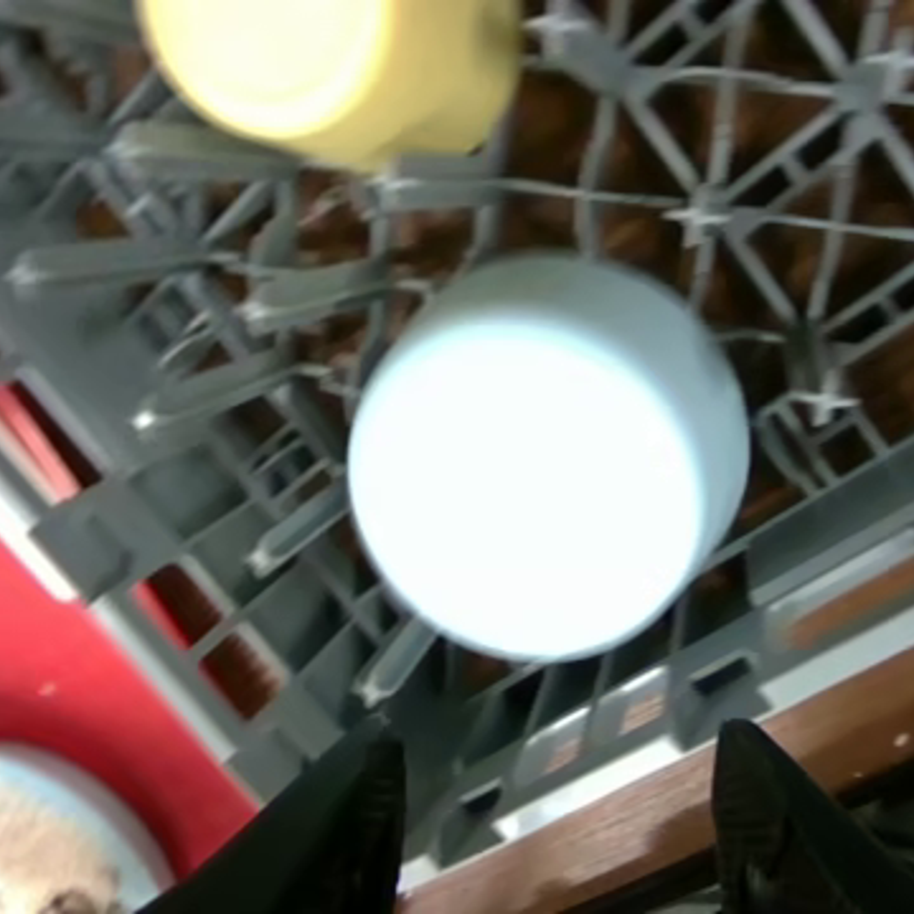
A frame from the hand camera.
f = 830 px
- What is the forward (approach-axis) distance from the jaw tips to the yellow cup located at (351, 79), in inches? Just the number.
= 4.7
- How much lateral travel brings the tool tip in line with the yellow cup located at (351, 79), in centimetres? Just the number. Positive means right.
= -4.4
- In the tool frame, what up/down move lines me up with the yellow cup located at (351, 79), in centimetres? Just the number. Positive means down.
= -7.1
